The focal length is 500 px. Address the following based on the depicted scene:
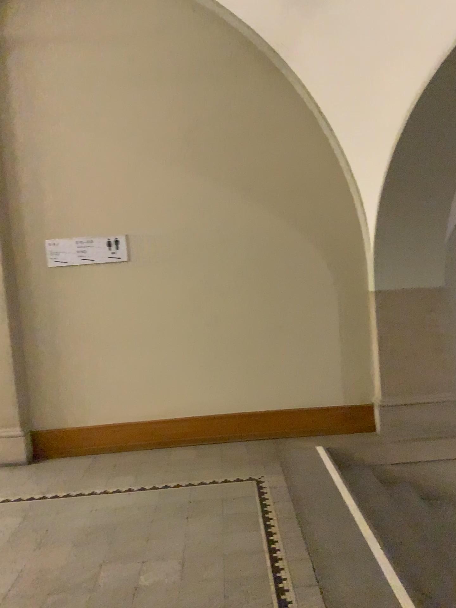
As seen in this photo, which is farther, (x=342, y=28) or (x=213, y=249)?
(x=213, y=249)

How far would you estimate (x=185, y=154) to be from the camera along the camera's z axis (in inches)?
157

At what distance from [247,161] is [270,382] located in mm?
1783

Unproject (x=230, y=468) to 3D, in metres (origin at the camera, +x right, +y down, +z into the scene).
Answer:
(0.02, 1.19, 3.52)

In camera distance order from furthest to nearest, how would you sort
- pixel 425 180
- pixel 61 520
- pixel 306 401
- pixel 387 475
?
pixel 306 401
pixel 387 475
pixel 425 180
pixel 61 520

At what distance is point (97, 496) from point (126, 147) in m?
2.57

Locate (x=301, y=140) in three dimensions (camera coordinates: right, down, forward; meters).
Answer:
(0.59, -1.24, 3.98)

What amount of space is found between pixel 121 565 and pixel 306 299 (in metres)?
2.36

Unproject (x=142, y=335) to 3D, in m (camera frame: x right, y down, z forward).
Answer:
(-0.68, 0.30, 4.07)

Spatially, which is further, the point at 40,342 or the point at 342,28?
the point at 40,342

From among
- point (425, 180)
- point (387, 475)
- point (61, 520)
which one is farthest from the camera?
point (387, 475)

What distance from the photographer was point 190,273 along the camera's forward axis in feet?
13.3

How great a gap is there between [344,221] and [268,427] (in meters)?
1.77

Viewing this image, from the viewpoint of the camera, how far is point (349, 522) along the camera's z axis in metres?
2.67

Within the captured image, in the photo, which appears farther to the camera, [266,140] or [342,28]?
[266,140]

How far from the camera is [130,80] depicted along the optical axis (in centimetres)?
394

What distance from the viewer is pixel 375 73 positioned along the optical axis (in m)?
2.96

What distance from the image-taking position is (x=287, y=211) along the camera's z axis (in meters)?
4.02

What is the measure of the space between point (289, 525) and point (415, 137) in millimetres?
2431

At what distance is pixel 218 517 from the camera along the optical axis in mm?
2848

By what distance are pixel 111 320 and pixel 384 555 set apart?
254cm

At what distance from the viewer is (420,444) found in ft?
12.8

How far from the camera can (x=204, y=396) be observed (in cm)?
411
